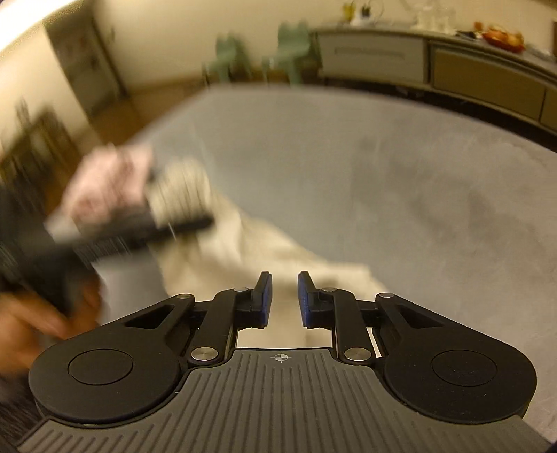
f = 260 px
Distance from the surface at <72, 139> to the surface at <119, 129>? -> Approx. 1795 millimeters
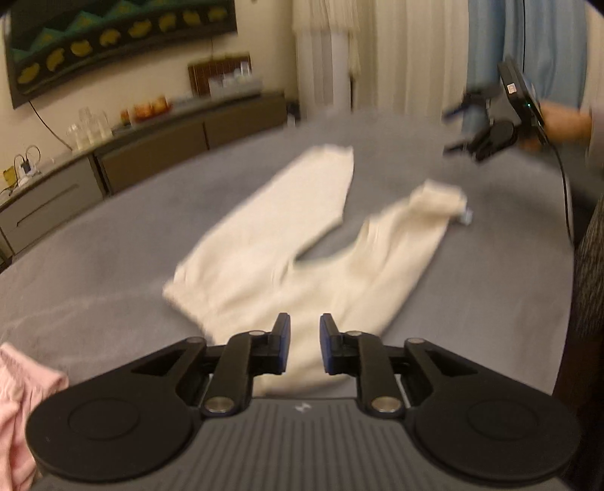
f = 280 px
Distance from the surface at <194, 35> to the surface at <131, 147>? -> Approx. 777 millimeters
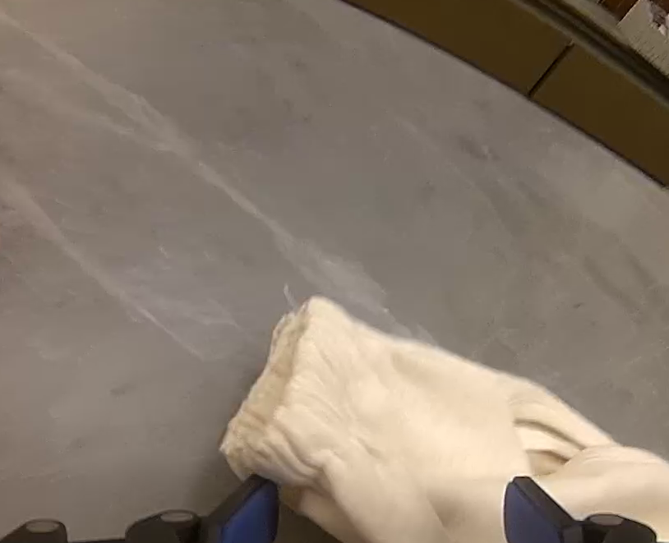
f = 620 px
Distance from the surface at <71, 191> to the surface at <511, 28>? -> Approx. 1261 millimeters
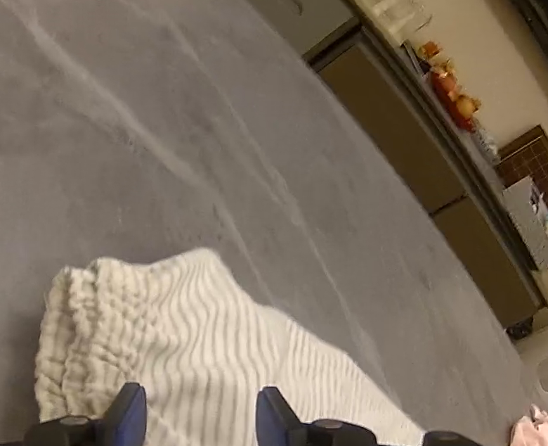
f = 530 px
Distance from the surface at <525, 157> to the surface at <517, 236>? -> Approx. 358 millimeters
